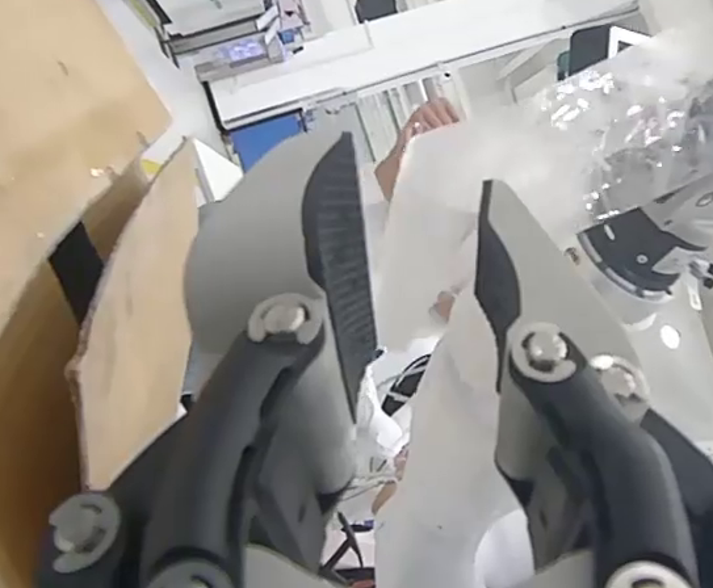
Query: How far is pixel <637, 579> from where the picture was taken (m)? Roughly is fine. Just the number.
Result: 0.06
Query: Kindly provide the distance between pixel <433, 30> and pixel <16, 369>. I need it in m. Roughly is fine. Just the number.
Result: 5.73
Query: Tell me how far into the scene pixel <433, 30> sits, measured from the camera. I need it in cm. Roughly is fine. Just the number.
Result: 535
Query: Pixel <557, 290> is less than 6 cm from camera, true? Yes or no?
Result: no
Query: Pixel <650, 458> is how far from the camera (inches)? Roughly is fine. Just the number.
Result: 3
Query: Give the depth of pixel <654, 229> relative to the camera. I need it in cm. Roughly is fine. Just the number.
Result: 30
